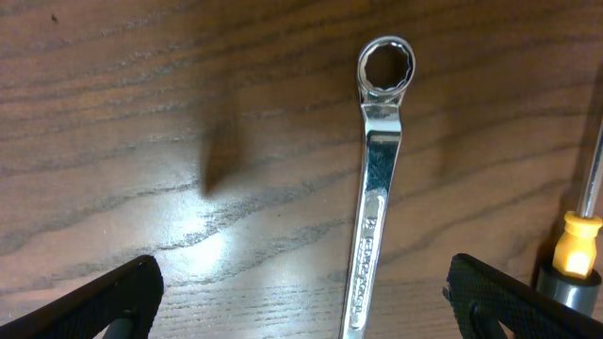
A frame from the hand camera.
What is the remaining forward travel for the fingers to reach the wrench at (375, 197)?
around 19 mm

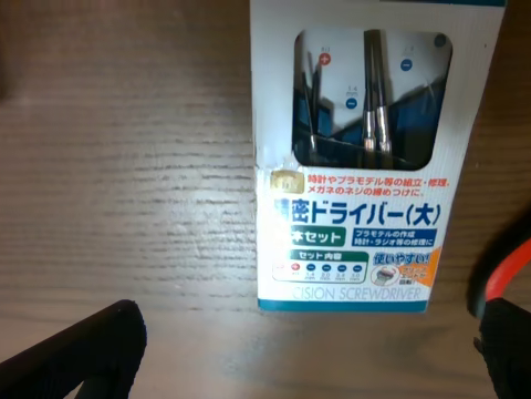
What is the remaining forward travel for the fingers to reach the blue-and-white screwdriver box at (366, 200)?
around 48 mm

